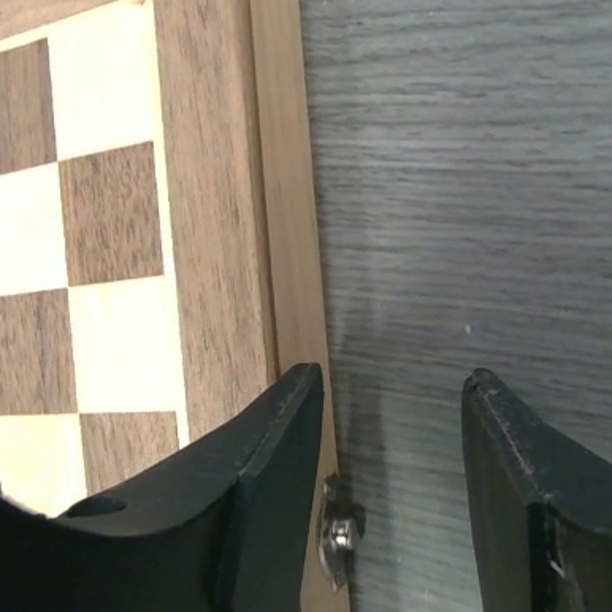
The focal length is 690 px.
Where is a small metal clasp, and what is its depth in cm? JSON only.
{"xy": [341, 512], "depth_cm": 15.1}
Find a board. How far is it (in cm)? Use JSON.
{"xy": [65, 107], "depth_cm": 15.6}
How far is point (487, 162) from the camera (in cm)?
14.5
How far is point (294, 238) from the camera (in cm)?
14.7
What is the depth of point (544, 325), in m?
0.141
